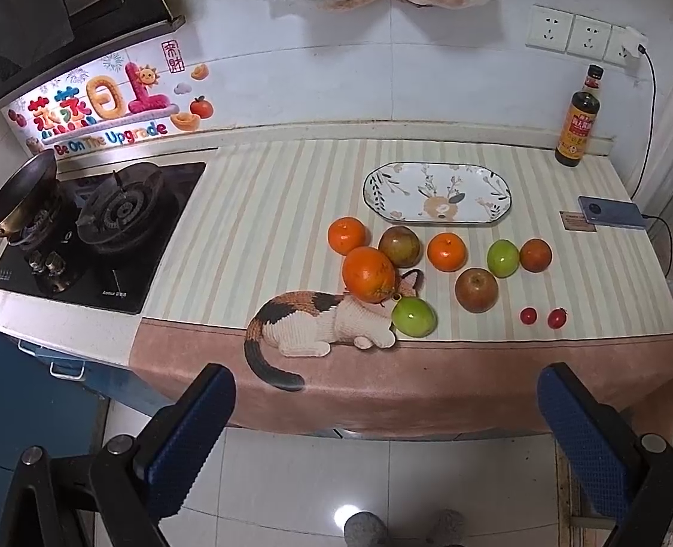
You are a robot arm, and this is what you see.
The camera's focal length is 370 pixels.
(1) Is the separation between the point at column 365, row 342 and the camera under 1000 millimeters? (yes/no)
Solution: Yes.
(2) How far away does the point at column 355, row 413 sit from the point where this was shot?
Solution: 53.7 centimeters.
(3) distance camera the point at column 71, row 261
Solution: 69.7 centimeters.
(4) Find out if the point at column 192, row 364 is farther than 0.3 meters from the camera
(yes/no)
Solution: Yes.
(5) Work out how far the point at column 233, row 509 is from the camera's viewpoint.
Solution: 105.2 centimeters.
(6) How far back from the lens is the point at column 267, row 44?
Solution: 62.0 centimeters.
